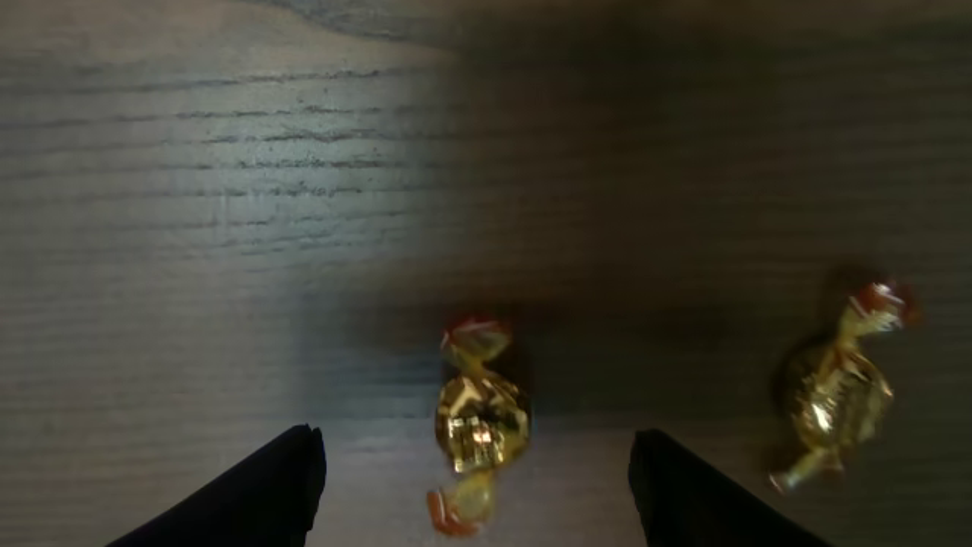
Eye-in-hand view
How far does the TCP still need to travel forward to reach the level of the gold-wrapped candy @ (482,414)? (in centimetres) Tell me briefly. 0.9 cm.
